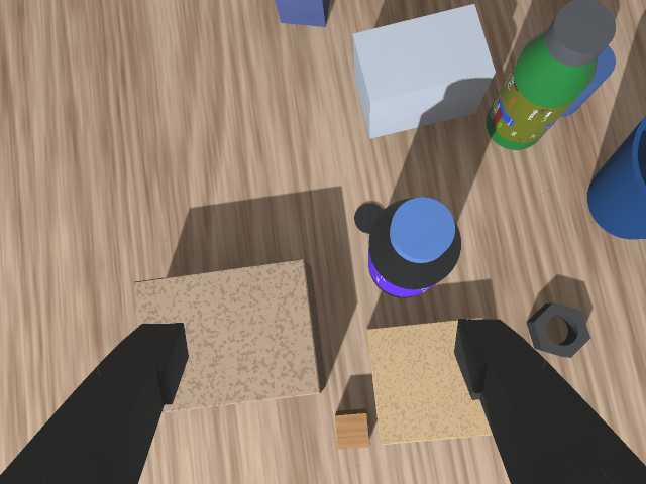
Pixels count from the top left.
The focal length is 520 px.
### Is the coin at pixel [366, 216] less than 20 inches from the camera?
yes

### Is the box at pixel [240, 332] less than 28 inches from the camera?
yes

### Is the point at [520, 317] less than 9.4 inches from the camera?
no

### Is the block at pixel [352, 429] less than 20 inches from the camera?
yes

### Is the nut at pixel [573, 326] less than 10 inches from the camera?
no

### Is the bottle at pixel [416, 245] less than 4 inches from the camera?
no

